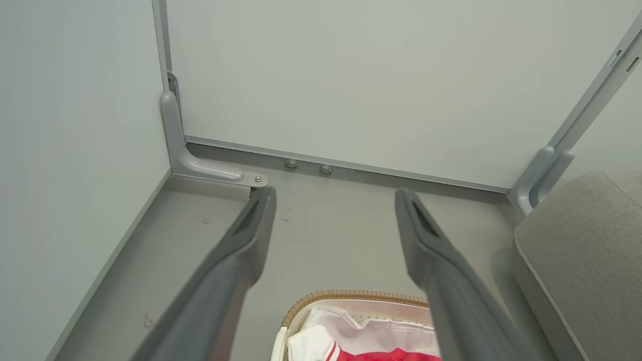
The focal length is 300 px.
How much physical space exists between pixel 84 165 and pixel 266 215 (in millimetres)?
395

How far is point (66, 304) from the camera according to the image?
0.37 metres

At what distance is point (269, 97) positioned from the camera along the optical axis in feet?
2.23

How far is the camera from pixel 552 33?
1.930 ft

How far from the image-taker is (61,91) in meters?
0.31

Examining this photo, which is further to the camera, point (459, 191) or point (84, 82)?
point (459, 191)

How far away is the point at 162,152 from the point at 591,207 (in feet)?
2.59

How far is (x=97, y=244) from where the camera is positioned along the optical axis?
41.8 centimetres

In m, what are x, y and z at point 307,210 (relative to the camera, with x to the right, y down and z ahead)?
(-0.031, 0.076, 0.737)

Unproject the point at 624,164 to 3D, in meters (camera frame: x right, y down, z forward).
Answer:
(0.869, -0.045, 0.790)

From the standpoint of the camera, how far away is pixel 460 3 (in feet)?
1.83

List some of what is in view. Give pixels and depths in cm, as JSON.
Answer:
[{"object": "basket", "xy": [326, 296], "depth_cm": 41.2}]

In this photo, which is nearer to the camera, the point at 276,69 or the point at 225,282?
the point at 225,282

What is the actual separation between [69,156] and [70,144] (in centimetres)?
1.4

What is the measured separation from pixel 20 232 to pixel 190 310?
352 mm

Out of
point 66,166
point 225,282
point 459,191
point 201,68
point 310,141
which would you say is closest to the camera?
point 225,282

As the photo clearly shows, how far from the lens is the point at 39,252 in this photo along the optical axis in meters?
0.32

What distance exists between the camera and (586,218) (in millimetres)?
483
